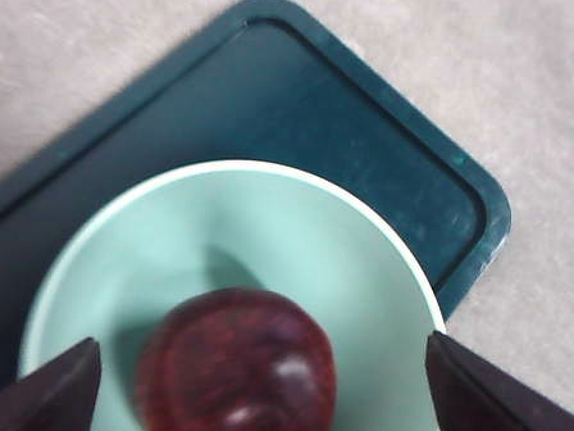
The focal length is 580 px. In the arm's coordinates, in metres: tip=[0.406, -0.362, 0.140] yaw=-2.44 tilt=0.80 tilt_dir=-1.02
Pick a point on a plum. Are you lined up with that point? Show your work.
Plum: pixel (237, 390)
Going straight down, the gripper lands at: (247, 382)
Gap right in the image ≈ -0.003 m
Gap up in the image ≈ -0.002 m
Image right, in the arm's axes = (cos(yaw), sin(yaw)) = (cos(-2.44), sin(-2.44)) = (-0.764, -0.645)
Image up, in the arm's axes = (-sin(yaw), cos(yaw)) = (0.645, -0.764)
Move = gap right * image right + gap up * image up = -0.003 * (-0.764, -0.645) + (-0.002) * (0.645, -0.764) = (0.001, 0.003) m
Target = tip + move = (0.406, -0.362) + (0.001, 0.003) = (0.407, -0.359) m
Length of the move = sqrt(0.001^2 + 0.003^2) = 0.003 m
Lined up (within 0.02 m)? 0.003 < 0.02, so yes
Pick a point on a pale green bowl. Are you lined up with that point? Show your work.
Pale green bowl: pixel (359, 236)
Going straight down, the gripper lands at: (247, 382)
Gap right in the image ≈ 0.039 m
Gap up in the image ≈ 0.049 m
Image right, in the arm's axes = (cos(yaw), sin(yaw)) = (cos(-2.44), sin(-2.44)) = (-0.764, -0.645)
Image up, in the arm's axes = (-sin(yaw), cos(yaw)) = (0.645, -0.764)
Move = gap right * image right + gap up * image up = 0.039 * (-0.764, -0.645) + 0.049 * (0.645, -0.764) = (0.002, -0.063) m
Target = tip + move = (0.406, -0.362) + (0.002, -0.063) = (0.408, -0.425) m
Length of the move = sqrt(0.002^2 + (-0.063)^2) = 0.063 m
Lined up (within 0.02 m)? 0.063 >= 0.02, so no
